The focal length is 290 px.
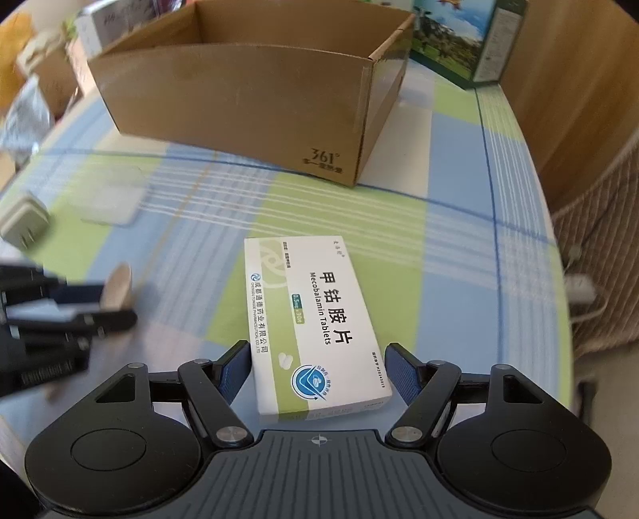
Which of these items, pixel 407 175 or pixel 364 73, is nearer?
pixel 364 73

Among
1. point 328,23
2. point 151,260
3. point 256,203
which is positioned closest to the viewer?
point 151,260

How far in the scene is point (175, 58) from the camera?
0.590 feet

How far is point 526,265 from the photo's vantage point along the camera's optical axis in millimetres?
235

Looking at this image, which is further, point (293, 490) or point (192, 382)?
point (192, 382)

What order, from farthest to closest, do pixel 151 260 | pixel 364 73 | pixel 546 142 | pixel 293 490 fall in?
pixel 546 142 → pixel 151 260 → pixel 364 73 → pixel 293 490

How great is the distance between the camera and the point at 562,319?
0.690 feet

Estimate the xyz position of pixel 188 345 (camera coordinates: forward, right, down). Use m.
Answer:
(0.197, -0.094, 0.050)

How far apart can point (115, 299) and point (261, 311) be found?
0.424 ft

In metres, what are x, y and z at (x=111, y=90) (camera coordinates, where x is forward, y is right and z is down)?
(0.232, -0.241, -0.215)

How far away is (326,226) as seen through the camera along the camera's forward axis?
0.807 ft

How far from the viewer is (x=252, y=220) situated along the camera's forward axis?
24.8 cm

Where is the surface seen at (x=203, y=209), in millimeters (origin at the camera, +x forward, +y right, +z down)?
(252, -106, -61)

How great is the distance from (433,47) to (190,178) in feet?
1.42

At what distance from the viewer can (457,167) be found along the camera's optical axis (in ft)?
0.93

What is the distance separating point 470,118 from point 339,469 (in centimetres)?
43.4

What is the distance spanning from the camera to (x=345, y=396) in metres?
0.12

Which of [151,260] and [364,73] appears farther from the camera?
[151,260]

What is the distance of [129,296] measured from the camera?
187 mm

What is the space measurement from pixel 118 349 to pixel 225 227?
136 mm

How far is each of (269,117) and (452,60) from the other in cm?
35.6

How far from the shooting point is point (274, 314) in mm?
145

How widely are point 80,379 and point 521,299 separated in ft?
1.25
